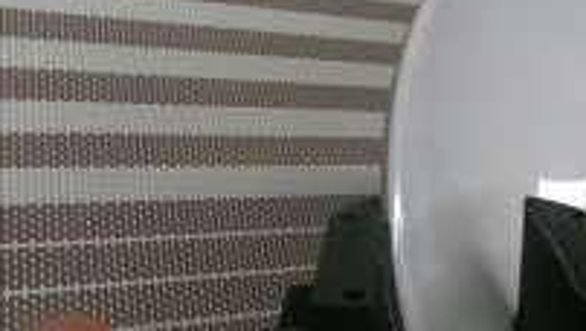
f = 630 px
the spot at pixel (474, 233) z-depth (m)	0.114
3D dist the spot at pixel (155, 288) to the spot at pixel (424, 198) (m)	0.095
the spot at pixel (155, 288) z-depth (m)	0.176
